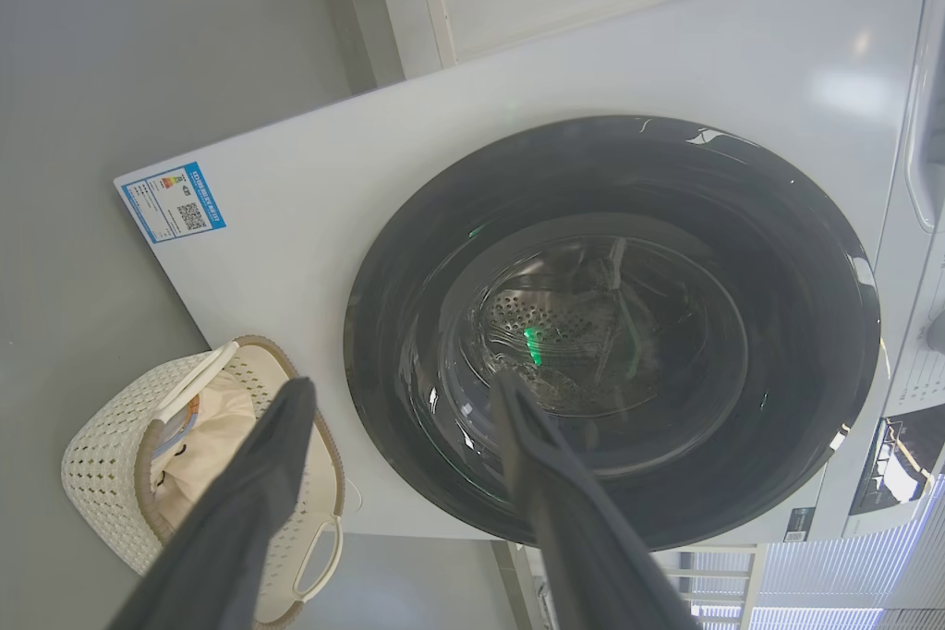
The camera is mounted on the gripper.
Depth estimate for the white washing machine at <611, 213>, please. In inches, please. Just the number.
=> 14.5
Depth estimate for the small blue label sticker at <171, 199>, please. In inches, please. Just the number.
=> 17.5
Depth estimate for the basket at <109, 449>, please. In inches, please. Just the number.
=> 13.6
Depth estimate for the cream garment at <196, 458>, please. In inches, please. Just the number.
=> 16.8
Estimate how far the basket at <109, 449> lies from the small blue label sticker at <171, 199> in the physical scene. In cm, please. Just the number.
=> 23.4
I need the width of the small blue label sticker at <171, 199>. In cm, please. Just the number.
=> 6.2
